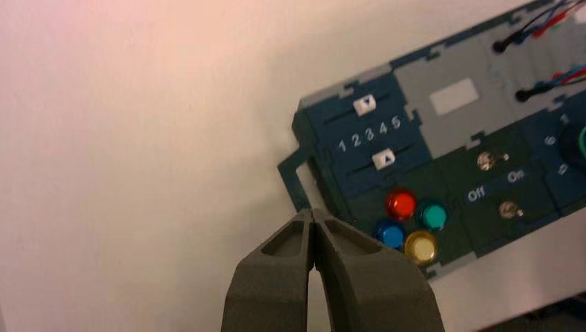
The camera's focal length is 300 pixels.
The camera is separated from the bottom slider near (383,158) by 28.2 centimetres.
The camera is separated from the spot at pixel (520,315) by 39.1 centimetres.
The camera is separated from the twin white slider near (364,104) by 28.4 centimetres.
